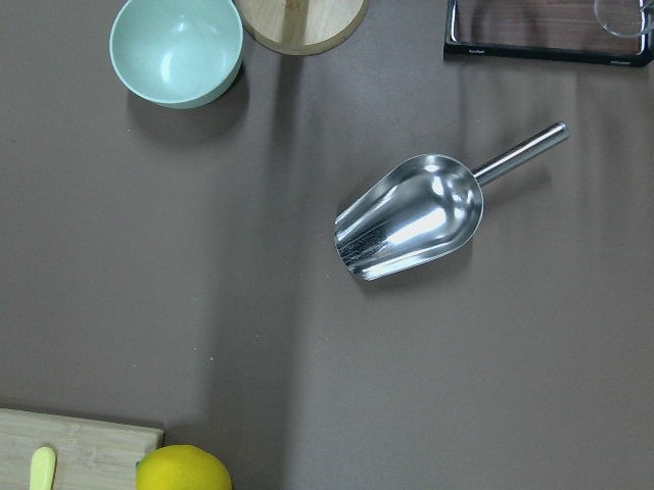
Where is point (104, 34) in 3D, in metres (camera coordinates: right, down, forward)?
(-0.253, -0.238, 0.534)

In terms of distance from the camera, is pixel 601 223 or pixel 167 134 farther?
pixel 167 134

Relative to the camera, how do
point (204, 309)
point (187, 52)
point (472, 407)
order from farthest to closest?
point (187, 52), point (204, 309), point (472, 407)

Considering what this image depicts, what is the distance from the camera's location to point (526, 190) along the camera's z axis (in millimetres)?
480

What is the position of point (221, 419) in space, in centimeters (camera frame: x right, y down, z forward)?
(-10.6, 17.4, 46.7)

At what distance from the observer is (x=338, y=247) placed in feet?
1.55

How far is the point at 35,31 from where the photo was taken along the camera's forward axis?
540 millimetres

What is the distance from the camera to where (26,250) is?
0.50 metres

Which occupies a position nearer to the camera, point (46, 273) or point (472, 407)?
point (472, 407)

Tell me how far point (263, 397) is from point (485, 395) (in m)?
0.22

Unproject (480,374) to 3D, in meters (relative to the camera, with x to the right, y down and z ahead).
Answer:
(0.148, 0.127, 0.458)

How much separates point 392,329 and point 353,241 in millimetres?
96

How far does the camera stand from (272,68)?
51.6 centimetres

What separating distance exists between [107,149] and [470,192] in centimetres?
38.4

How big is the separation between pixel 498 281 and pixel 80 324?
0.43 metres

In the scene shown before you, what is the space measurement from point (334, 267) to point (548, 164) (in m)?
0.24

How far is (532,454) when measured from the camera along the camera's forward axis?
17.51 inches

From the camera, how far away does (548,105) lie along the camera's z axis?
1.613ft

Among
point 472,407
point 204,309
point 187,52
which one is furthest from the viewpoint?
point 187,52

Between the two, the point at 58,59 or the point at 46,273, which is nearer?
the point at 46,273

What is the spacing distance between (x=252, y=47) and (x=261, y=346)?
12.76 inches

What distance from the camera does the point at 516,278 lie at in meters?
0.47

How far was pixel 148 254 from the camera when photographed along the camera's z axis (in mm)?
495
